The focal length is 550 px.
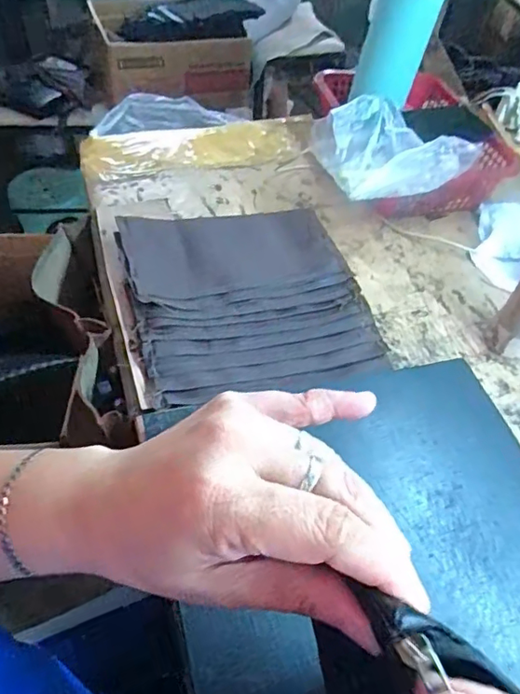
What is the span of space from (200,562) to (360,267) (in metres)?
0.491

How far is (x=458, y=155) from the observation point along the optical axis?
2.056ft

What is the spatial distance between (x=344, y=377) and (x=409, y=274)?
191 millimetres

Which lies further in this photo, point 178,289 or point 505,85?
point 505,85

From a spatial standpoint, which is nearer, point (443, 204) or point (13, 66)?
point (443, 204)

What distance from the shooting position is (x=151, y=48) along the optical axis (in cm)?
133.4

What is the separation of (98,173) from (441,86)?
51.6cm

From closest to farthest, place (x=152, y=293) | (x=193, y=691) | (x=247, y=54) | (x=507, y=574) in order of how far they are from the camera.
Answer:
(x=193, y=691)
(x=507, y=574)
(x=152, y=293)
(x=247, y=54)

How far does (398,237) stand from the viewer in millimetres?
671

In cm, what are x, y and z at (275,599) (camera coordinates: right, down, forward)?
(0.5, 8.6, 18.6)

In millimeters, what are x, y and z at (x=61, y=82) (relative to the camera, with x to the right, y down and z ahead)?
(-534, -712, 1480)

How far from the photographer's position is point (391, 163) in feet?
1.955

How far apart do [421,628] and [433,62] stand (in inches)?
35.61

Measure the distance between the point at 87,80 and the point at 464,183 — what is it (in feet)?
3.931

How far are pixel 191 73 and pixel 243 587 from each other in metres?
1.478

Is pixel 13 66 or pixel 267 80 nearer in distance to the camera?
pixel 13 66

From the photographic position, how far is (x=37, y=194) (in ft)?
6.130

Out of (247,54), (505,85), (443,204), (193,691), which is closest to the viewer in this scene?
(193,691)

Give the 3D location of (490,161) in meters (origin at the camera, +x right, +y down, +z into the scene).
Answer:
(0.272, -0.218, 0.647)

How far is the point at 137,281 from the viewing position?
21.45 inches

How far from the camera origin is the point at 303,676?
0.332 m

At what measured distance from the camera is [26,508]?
225mm

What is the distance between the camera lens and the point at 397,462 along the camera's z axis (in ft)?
1.431
